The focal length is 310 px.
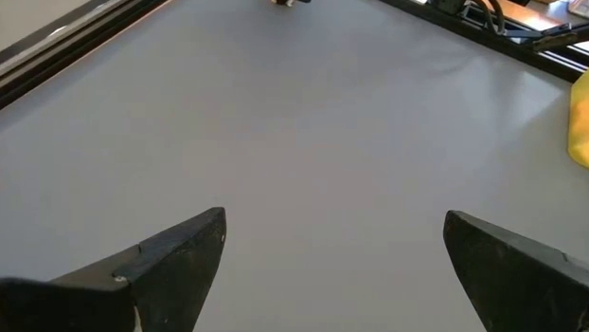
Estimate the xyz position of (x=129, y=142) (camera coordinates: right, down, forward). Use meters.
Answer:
(-0.165, -0.023, 0.307)

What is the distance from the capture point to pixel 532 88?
0.447m

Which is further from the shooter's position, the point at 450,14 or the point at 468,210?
the point at 450,14

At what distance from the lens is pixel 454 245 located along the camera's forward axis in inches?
3.55

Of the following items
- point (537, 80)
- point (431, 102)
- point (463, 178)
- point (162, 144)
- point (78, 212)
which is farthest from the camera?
point (537, 80)

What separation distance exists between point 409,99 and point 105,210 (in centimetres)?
36.3

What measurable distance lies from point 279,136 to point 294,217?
95 mm

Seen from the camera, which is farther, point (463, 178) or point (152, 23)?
point (152, 23)

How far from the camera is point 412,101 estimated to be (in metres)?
0.397

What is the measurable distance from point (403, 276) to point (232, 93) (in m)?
0.266

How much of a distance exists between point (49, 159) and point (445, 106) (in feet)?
1.467

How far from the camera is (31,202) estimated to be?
26.3cm

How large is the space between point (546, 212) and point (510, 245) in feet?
1.146

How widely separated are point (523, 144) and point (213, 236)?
0.433m

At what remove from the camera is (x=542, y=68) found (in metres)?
0.467

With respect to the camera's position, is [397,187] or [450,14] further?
[450,14]

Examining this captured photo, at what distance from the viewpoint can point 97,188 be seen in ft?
0.912

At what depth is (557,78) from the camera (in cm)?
46.9

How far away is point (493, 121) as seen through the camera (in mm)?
399

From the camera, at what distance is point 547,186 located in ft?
1.167

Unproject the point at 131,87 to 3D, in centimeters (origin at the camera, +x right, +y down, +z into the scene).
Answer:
(-18.1, -8.7, 34.2)

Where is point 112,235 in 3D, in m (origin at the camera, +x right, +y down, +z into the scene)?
(-0.154, 0.059, 0.259)

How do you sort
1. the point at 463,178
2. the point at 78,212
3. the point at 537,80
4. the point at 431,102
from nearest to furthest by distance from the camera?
the point at 78,212 < the point at 463,178 < the point at 431,102 < the point at 537,80
